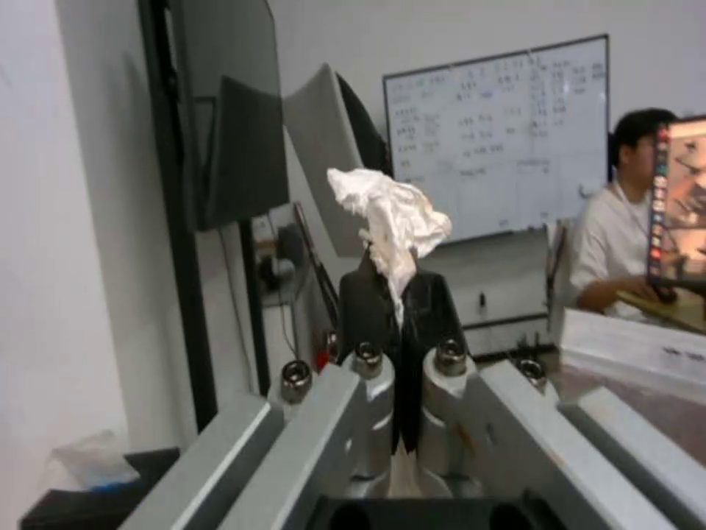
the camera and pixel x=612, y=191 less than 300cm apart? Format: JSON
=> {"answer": true}
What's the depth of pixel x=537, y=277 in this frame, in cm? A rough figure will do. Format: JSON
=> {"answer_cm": 295}
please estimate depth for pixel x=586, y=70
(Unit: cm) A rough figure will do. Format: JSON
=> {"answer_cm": 263}
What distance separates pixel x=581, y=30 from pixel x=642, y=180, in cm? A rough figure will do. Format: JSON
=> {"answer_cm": 149}
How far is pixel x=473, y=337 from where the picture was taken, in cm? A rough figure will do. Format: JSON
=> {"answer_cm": 293}
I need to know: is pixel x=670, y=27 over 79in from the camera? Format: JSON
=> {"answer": true}
